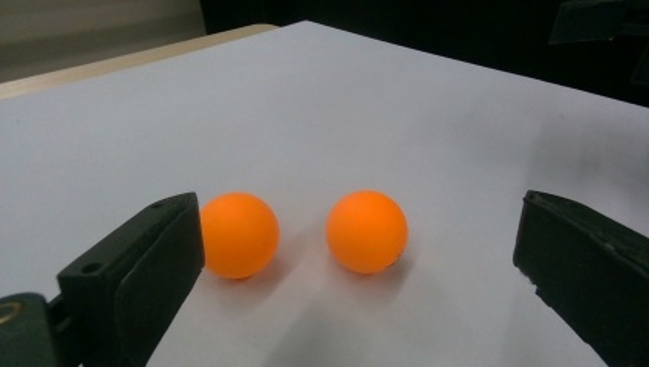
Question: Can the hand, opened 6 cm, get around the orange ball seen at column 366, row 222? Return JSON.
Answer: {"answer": true}

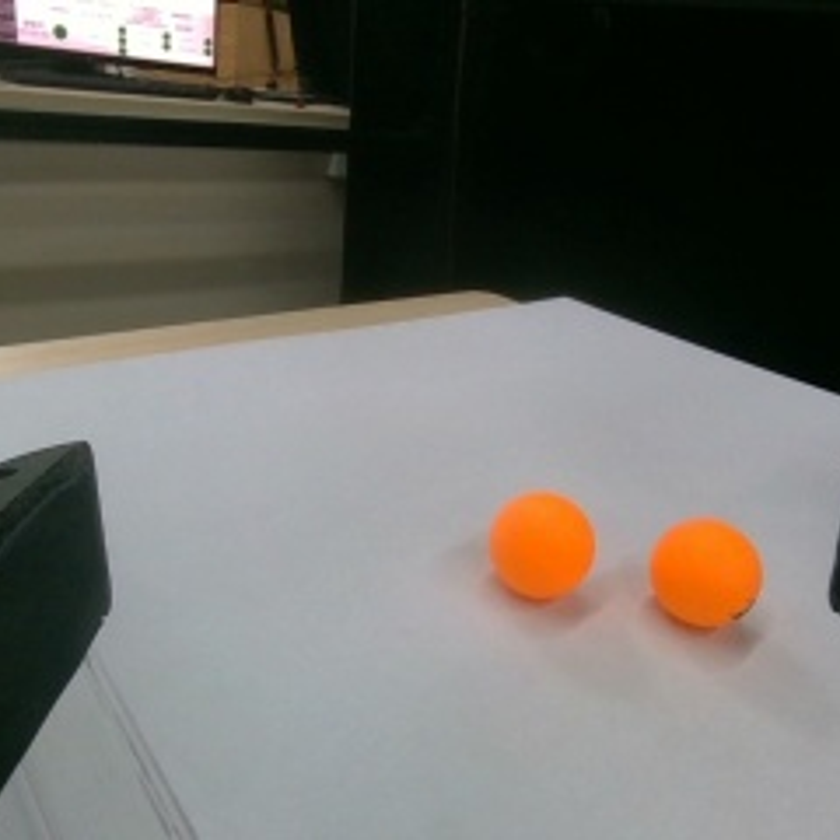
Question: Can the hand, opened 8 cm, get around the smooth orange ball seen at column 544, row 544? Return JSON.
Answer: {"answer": true}

